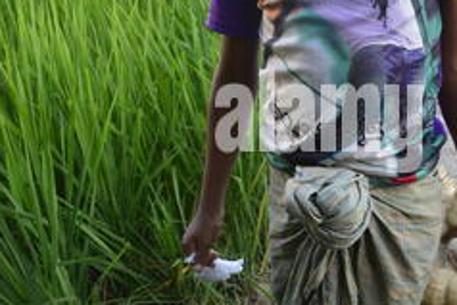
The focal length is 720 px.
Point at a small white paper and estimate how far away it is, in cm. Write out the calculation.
Location: (217, 269)
Endpoints: (185, 261), (242, 267)
Span in the image = √((242 - 185)² + (267 - 261)²) = 57 px
Real span ≈ 9.6 cm
Distance = focal length · real span / span in the image = 720 · 9.6 / 57 = 121.3 cm
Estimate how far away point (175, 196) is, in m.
1.60
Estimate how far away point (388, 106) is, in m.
0.90
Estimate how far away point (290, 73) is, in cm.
89.8
